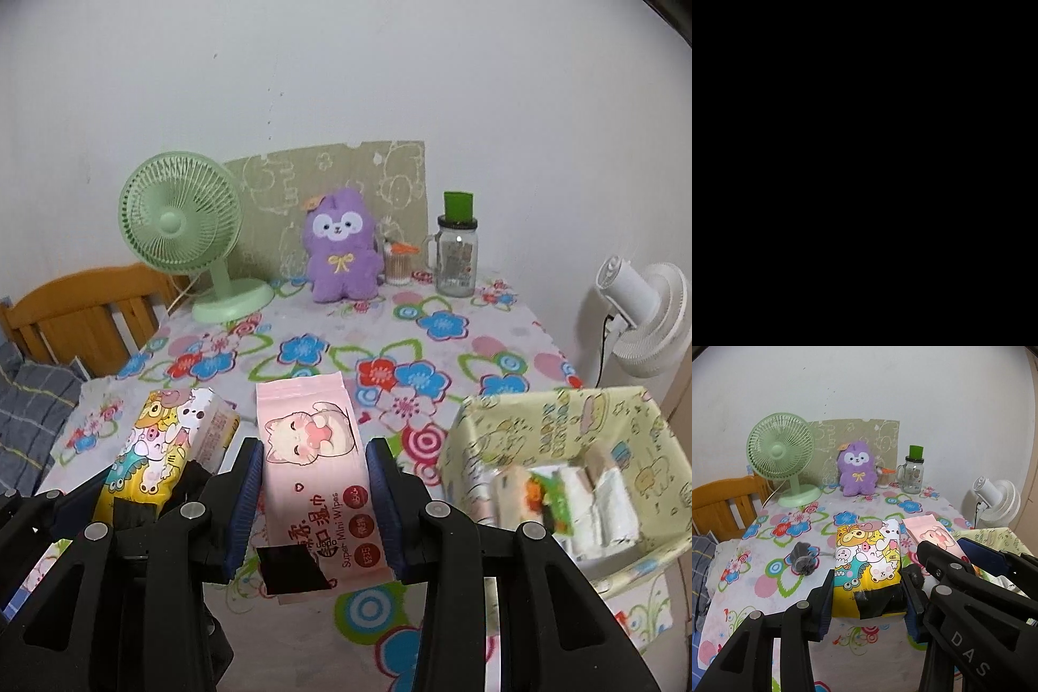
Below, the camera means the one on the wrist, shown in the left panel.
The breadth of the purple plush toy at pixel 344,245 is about 0.13 m.
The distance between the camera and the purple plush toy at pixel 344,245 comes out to 0.55 m.
